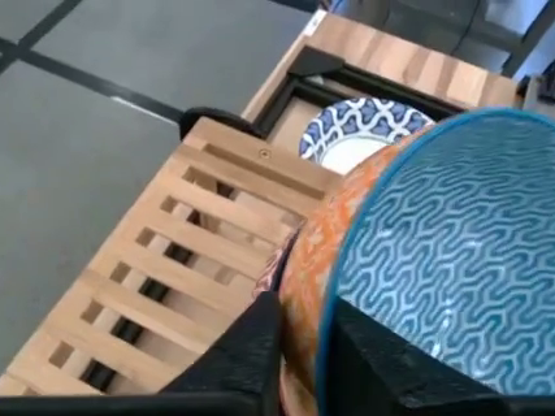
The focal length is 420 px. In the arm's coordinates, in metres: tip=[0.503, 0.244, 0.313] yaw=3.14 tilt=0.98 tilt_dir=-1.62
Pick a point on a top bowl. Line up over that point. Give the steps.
Top bowl: at (491, 247)
Going straight down, the gripper lands at: (298, 311)
Offset right in the picture ≈ 0.072 m
Offset up in the picture ≈ 0.033 m
Picture right, in the arm's axes = (cos(yaw), sin(yaw)) = (cos(3.14), sin(3.14)) = (-1.000, 0.002)
Picture up, in the arm's axes = (-sin(yaw), cos(yaw)) = (-0.002, -1.000)
Move = offset right · picture right + offset up · picture up = 0.072 · (-1.000, 0.002) + 0.033 · (-0.002, -1.000) = (-0.072, -0.033) m
New position = tip + move = (0.503, 0.244) + (-0.072, -0.033) = (0.431, 0.211) m
Distance to move = √((-0.072)² + (-0.033)²) = 0.079 m
Lined up to begin with (within 0.02 m)? 0.079 ≥ 0.02, so no
